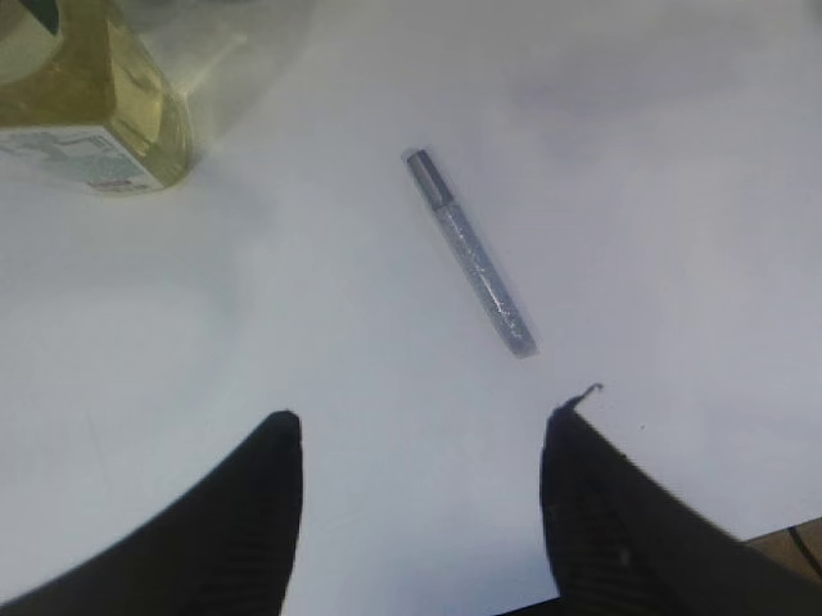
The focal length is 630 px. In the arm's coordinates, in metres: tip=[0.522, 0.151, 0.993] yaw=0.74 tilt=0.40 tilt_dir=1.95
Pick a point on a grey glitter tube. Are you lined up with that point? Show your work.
Grey glitter tube: at (501, 308)
Where the gripper would land: (356, 348)
Error right in the picture ≈ 0.080 m
Error up in the picture ≈ 0.022 m
Picture right, in the arm's axes = (cos(yaw), sin(yaw)) = (cos(0.74), sin(0.74)) = (0.738, 0.674)
Picture up, in the arm's axes = (-sin(yaw), cos(yaw)) = (-0.674, 0.738)
Move = error right · picture right + error up · picture up = 0.080 · (0.738, 0.674) + 0.022 · (-0.674, 0.738) = (0.044, 0.070) m
Target = tip + move = (0.522, 0.151) + (0.044, 0.070) = (0.566, 0.221) m
Length of the move = √(0.044² + 0.070²) = 0.083 m
Lined up (within 0.02 m)? 0.083 ≥ 0.02, so no
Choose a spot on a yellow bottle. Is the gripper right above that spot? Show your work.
Yellow bottle: at (90, 109)
Where the gripper would land: (356, 348)
Error right in the picture ≈ -0.095 m
Error up in the picture ≈ 0.091 m
Picture right, in the arm's axes = (cos(yaw), sin(yaw)) = (cos(0.74), sin(0.74)) = (0.738, 0.674)
Picture up, in the arm's axes = (-sin(yaw), cos(yaw)) = (-0.674, 0.738)
Move = error right · picture right + error up · picture up = -0.095 · (0.738, 0.674) + 0.091 · (-0.674, 0.738) = (-0.131, 0.003) m
Target = tip + move = (0.522, 0.151) + (-0.131, 0.003) = (0.391, 0.154) m
Length of the move = √((-0.131)² + 0.003²) = 0.131 m
Lined up (within 0.02 m)? 0.131 ≥ 0.02, so no
